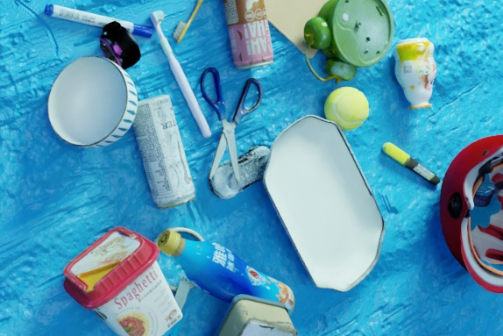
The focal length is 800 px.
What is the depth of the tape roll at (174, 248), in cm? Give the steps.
Edge pixels: (175, 227), (175, 291)
Actual size ≈ 8.8 cm
Size in the image = 291 − 227 = 64 px
Depth = focal length × actual size ÷ size in the image = 800 × 8.8 ÷ 64 = 110.0 cm
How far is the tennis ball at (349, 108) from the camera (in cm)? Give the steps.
Edge pixels: (323, 108), (369, 108)
Actual size ≈ 6.8 cm
Size in the image = 369 − 323 = 46 px
Depth = focal length × actual size ÷ size in the image = 800 × 6.8 ÷ 46 = 118.3 cm
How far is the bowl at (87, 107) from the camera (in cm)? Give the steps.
Edge pixels: (92, 55), (92, 147)
Actual size ≈ 11.7 cm
Size in the image = 147 − 55 = 92 px
Depth = focal length × actual size ÷ size in the image = 800 × 11.7 ÷ 92 = 101.7 cm
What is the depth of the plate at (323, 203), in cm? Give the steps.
Edge pixels: (287, 127), (363, 279)
Actual size ≈ 24.8 cm
Size in the image = √((363 − 287)² + (279 − 127)²) = 170 px
Depth = focal length × actual size ÷ size in the image = 800 × 24.8 ÷ 170 = 116.7 cm
